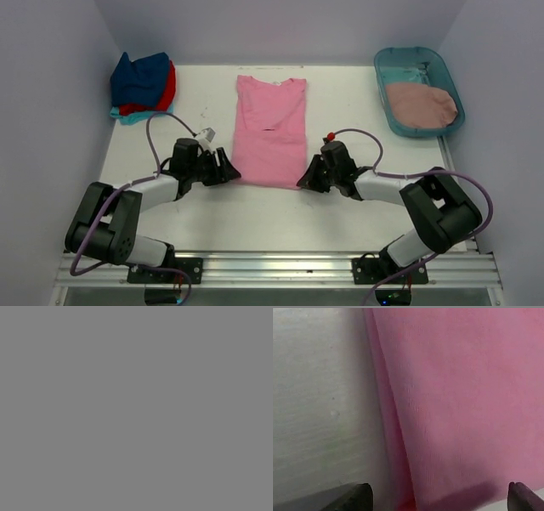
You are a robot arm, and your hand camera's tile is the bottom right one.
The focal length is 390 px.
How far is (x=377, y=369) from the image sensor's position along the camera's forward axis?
5.86 inches

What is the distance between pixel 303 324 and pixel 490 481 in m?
0.10

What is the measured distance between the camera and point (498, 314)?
16.3 centimetres

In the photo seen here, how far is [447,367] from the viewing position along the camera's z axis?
150 millimetres

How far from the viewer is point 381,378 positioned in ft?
0.49

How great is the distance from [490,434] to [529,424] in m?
0.02

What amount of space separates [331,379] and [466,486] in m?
0.07

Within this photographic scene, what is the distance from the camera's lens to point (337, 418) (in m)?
0.14

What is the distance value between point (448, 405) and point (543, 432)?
58 mm

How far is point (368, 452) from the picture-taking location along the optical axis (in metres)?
0.15

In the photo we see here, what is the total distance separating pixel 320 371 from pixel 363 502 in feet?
0.16

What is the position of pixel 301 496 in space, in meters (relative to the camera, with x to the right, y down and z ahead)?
(-0.037, 0.031, 0.142)

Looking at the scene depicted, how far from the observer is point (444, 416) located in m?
0.15

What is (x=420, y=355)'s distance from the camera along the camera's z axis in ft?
0.47

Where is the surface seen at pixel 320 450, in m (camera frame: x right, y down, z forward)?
(-0.031, 0.015, 0.143)

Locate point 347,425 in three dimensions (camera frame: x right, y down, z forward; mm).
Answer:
(-22, 6, 148)

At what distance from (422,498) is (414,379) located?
0.147ft

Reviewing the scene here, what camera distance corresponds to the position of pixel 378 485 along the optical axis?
0.16 meters
